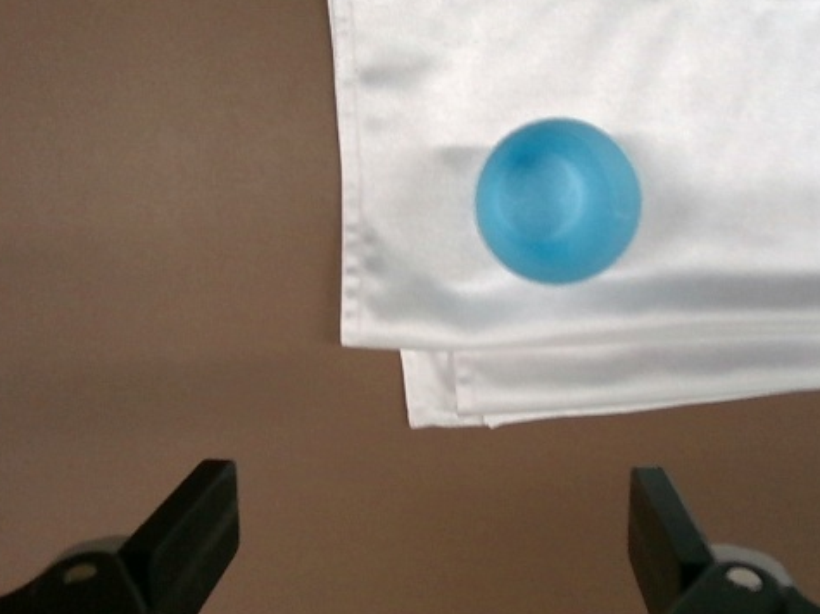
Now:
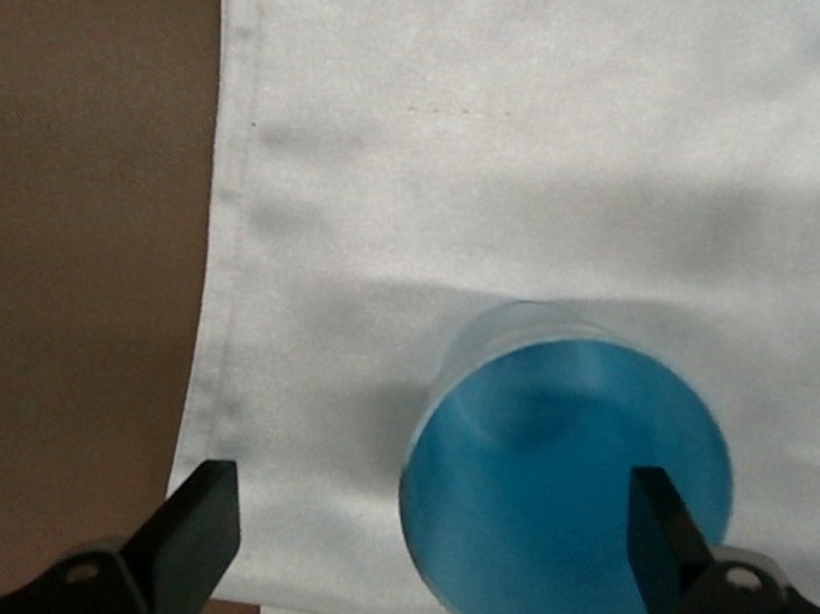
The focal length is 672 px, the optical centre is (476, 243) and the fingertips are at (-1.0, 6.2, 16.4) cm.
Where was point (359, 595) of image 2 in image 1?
[461, 334]
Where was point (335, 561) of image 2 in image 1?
[443, 315]
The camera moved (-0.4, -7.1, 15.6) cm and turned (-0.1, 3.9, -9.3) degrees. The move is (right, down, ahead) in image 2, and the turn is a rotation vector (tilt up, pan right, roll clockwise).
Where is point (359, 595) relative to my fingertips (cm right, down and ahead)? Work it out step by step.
Match in image 1: (461, 334)
Lens distortion: small
Corrected for the turn = (461, 334) rotated by (0.1, -3.9, 9.3) degrees = (401, 326)
Shift in y = 326 - 595 = -269 px
Pixels from centre = 326 - 243 = 83 px
Depth = (focal length * move down - pixels from centre * move ahead) / shift = (672 * (-7.1) - 83 * 15.6) / (-269) = (-4771.2 - 1294.8) / (-269) = -6066 / (-269) = 22.6 cm
Right of the camera = (x - centre x) * depth / focal length = (359 - 476) * 22.6 / 672 = -3.9 cm
Down from the camera = (y - centre y) * depth / focal length = (595 - 243) * 22.6 / 672 = 11.8 cm
From the fingertips = (right, down, depth) - fingertips = (-3.9, 11.8, 22.6) - (-1.0, 6.2, 16.4) = (-2.9, 5.6, 6.2) cm
Between the fingers? no
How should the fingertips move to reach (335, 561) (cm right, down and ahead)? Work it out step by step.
Match in image 1: (443, 315)
Lens distortion: small
Corrected for the turn = (443, 315) rotated by (0.1, -3.9, 9.3) degrees = (386, 304)
Shift in y = 304 - 561 = -257 px
Pixels from centre = 304 - 243 = 61 px
Depth = (focal length * move down - pixels from centre * move ahead) / shift = (672 * (-7.1) - 61 * 15.6) / (-257) = (-4771.2 - 951.6) / (-257) = -5722.8 / (-257) = 22.3 cm
Right of the camera = (x - centre x) * depth / focal length = (335 - 476) * 22.3 / 672 = -4.7 cm
Down from the camera = (y - centre y) * depth / focal length = (561 - 243) * 22.3 / 672 = 10.6 cm
From the fingertips = (right, down, depth) - fingertips = (-4.7, 10.6, 22.3) - (-1.0, 6.2, 16.4) = (-3.7, 4.4, 5.9) cm
Between the fingers? no
